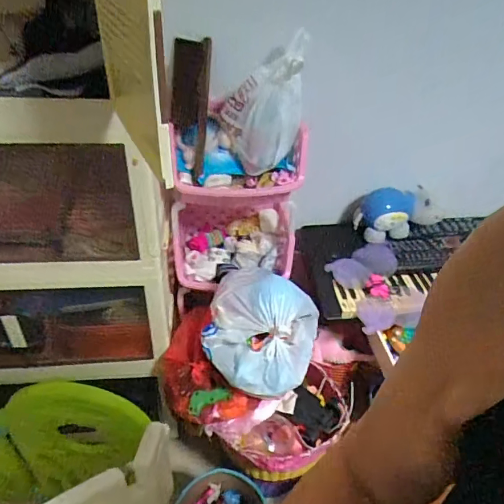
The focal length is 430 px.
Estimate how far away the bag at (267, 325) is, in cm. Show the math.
Edge pixels: (259, 267), (259, 397)
True size: about 30.5 cm
Apparent size = 397 - 267 = 130 px
Depth = focal length * true size / apparent size = 430 * 30.5 / 130 = 100.9 cm
